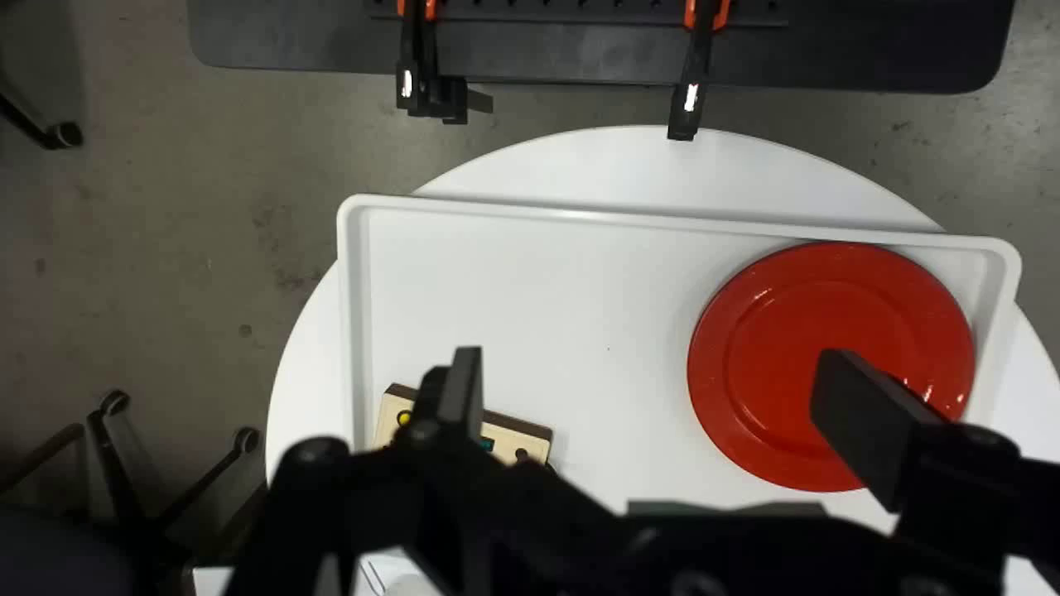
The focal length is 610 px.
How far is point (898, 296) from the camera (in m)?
0.587
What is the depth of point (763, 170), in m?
0.587
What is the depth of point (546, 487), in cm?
9.4
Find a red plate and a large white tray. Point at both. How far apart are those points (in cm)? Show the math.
Red plate: at (833, 295), depth ≈ 59.9 cm
Large white tray: at (568, 288), depth ≈ 65.2 cm
Difference in the image plane ≈ 25.8 cm
Depth difference = 65.2 - 59.9 = 5.3 cm
Straight-line distance = sqrt(difference in the image plane^2 + depth difference^2) = sqrt(25.8^2 + 5.3^2) = 26.3 cm
